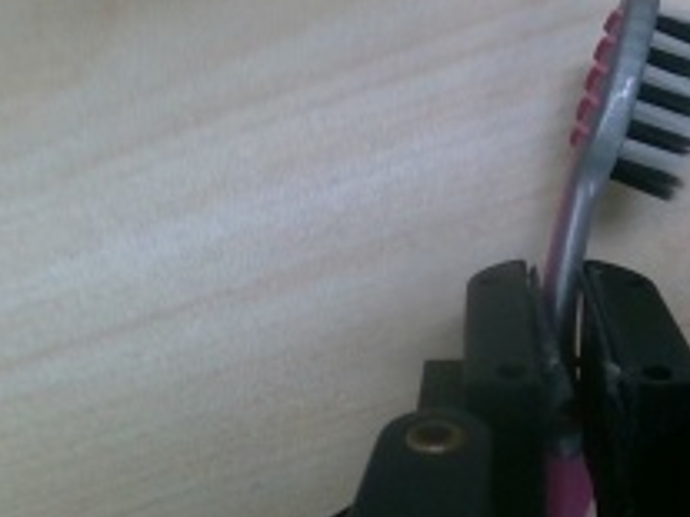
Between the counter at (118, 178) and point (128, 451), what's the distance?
1.7 inches
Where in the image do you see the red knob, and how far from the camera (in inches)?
Not in this picture
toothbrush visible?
Yes
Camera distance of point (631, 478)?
2.8 inches
